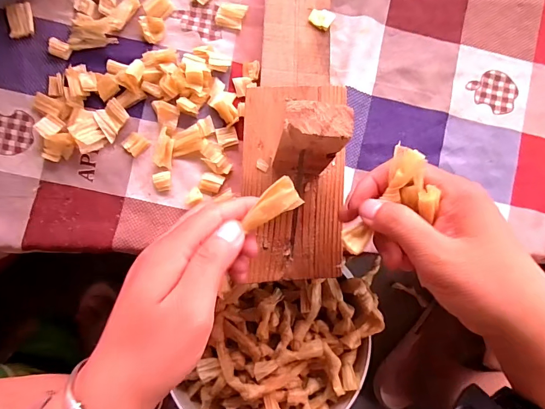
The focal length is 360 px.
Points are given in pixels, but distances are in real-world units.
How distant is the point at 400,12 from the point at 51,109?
0.344m

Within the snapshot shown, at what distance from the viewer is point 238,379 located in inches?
16.51

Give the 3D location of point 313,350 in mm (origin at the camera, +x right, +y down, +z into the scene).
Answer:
(48, 170, 424)

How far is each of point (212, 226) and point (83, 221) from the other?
173 mm

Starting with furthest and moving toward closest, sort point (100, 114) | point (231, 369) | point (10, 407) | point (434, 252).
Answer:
point (231, 369), point (100, 114), point (10, 407), point (434, 252)

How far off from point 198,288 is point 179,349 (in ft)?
0.103

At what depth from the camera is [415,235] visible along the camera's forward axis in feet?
0.669

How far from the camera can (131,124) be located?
1.107ft

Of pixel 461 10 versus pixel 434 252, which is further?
pixel 461 10

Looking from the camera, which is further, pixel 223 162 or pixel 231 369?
pixel 231 369

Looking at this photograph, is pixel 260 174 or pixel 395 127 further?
pixel 395 127

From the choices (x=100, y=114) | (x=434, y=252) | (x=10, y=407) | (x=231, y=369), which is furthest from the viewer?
(x=231, y=369)

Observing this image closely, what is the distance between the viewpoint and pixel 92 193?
0.330 metres

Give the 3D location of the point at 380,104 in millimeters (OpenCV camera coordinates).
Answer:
(105, -97, 354)

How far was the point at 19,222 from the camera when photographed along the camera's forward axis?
1.088 feet

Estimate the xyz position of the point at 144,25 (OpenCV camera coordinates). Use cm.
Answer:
(-11.9, -16.7, 34.0)

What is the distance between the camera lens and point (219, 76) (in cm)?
34.2

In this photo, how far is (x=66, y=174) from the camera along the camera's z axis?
13.07 inches

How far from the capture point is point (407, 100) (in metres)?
0.356

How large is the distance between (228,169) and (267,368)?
23.3cm

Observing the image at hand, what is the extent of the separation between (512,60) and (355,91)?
164mm

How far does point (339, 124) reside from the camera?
216 millimetres

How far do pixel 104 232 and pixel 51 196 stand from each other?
59 mm
